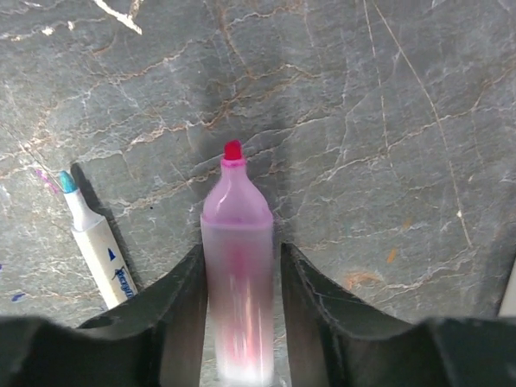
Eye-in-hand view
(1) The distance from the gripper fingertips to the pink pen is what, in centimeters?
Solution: 2.7 centimetres
